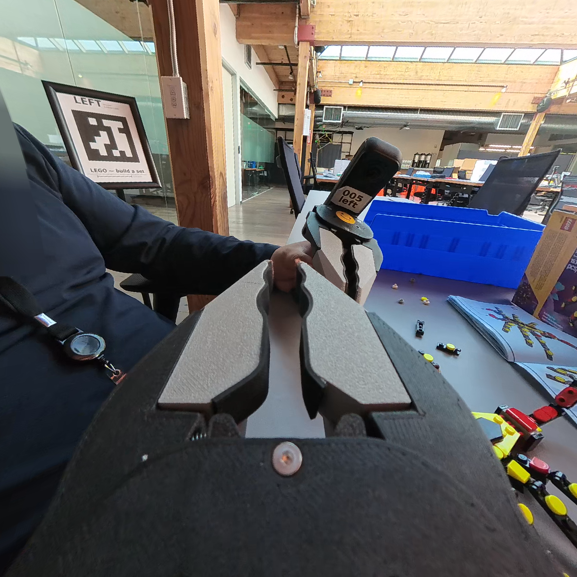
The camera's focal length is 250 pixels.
- Give me the range from the camera to point (x=229, y=98).
- 478.9 centimetres.
- Out of the blue bin at (x=455, y=240) and the set box at (x=561, y=272), which one is the farther away?
- The blue bin is further.
- depth of point (x=521, y=496)
- About 15.7 centimetres from the camera.
- Quick check: how far is the set box at (x=561, y=272) from the blue bin at (x=455, y=240)?
- Close to 13.8 centimetres.
- Who's closer to the camera, point (x=124, y=123) or point (x=151, y=275)?
- Point (x=151, y=275) is nearer.
